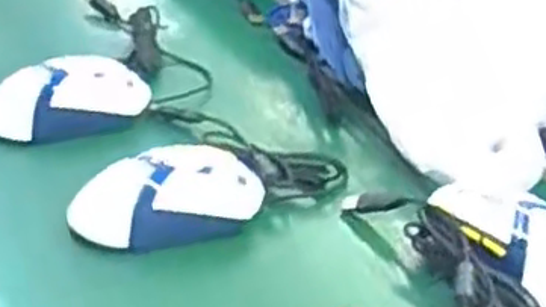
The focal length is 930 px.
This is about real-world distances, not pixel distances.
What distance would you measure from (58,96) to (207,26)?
273mm

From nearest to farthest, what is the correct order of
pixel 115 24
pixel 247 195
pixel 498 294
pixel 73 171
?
1. pixel 498 294
2. pixel 247 195
3. pixel 73 171
4. pixel 115 24

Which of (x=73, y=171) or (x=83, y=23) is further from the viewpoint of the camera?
(x=83, y=23)

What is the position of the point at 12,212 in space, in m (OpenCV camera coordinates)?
(-0.190, 0.043, 0.686)

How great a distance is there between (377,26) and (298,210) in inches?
7.41

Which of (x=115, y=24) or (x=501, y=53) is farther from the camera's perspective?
(x=115, y=24)

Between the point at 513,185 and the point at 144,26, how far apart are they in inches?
15.63

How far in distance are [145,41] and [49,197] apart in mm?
233

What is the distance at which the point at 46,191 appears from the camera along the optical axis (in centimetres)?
69.3

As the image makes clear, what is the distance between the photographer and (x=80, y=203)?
0.612 meters

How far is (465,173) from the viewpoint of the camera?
671 millimetres

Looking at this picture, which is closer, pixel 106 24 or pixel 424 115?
pixel 424 115

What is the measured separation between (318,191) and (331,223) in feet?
0.092

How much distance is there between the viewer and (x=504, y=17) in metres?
0.780

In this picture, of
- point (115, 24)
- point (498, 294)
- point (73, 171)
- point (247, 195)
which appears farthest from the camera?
point (115, 24)

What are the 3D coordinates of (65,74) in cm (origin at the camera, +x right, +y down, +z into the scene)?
(-16.0, -6.1, 72.4)

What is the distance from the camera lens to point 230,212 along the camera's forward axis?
0.614m

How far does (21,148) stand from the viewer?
28.18 inches

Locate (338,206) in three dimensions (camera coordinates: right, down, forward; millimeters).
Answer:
(46, 38, 658)

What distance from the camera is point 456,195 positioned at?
25.42 inches

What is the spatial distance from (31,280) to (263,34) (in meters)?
0.360

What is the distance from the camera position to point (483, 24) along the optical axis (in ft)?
2.532

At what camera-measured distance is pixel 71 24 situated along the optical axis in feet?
3.045
